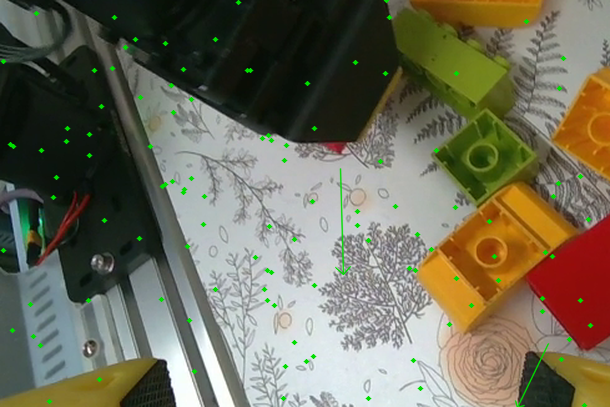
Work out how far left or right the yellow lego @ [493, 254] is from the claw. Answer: 0.061 m to the right
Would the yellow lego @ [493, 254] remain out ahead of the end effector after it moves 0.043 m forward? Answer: yes
